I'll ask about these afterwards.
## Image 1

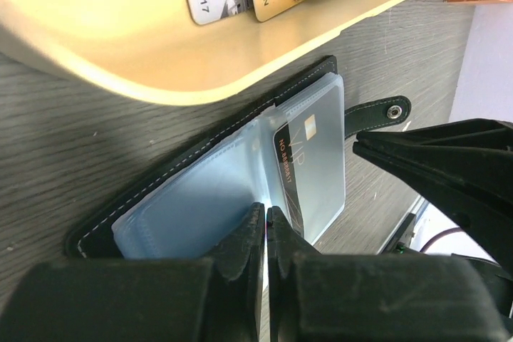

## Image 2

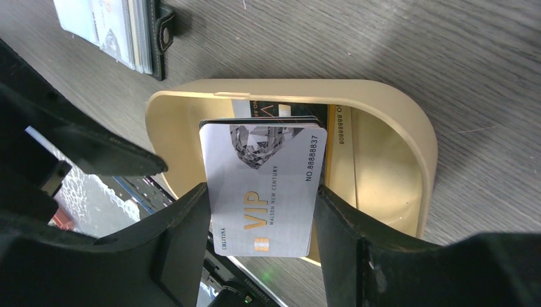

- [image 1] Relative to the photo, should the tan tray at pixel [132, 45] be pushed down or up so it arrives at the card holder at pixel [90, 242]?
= down
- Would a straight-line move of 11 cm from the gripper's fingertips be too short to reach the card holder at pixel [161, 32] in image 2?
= Yes
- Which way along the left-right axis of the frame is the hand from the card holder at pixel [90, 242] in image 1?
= right
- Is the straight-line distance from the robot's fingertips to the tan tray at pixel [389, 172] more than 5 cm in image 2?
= Yes
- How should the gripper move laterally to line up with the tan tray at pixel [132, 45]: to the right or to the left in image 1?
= left
